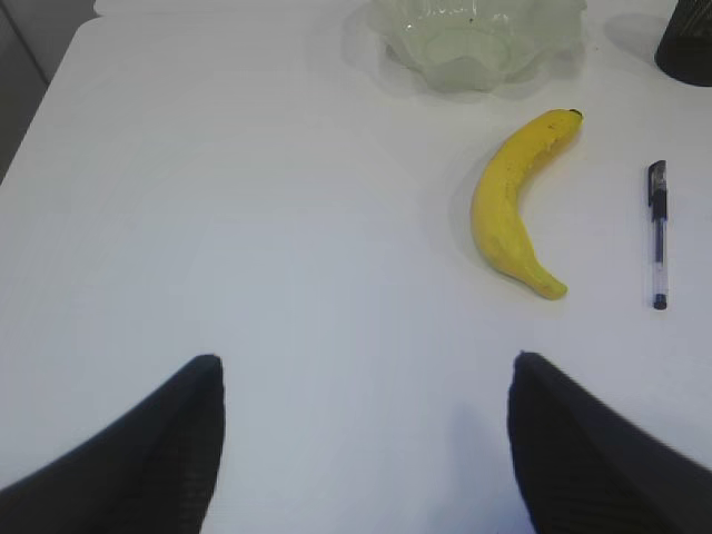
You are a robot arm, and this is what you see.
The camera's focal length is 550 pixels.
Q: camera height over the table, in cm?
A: The camera is at 34.8cm.
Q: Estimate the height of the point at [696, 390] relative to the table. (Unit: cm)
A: Its height is 0.0cm.
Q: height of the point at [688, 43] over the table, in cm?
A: It's 3.2cm up.
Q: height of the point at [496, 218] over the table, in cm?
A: Its height is 3.7cm.
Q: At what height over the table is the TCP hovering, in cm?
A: The tips are 23.2cm up.
